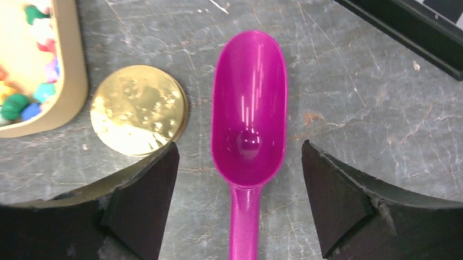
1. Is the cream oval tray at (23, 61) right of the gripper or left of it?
Easy: left.
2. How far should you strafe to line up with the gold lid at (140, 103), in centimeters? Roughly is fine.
Should be 9 cm to the left.
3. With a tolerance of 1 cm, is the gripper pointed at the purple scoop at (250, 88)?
No.
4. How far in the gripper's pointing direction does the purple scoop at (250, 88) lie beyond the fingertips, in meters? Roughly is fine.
Roughly 0.07 m.
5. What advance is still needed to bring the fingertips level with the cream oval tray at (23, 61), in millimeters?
Looks like 108 mm.
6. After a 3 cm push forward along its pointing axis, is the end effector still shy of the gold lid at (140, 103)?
Yes.
